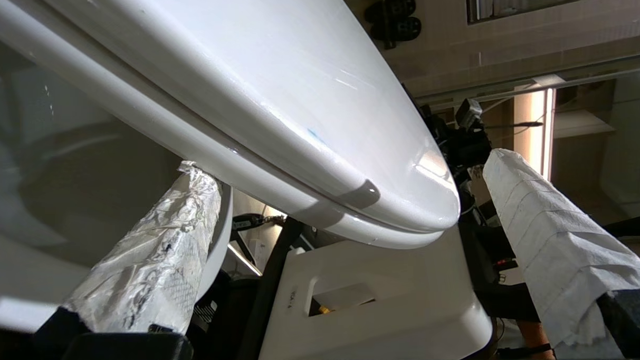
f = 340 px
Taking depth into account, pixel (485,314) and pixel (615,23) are 1.7 m apart.
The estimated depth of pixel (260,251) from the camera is 0.8 m.
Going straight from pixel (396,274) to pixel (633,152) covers 2.9 m.
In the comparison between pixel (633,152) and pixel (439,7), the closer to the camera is pixel (439,7).
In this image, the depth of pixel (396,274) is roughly 0.4 m.
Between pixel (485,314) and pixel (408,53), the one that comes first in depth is pixel (485,314).
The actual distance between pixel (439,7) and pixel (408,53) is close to 0.2 m.
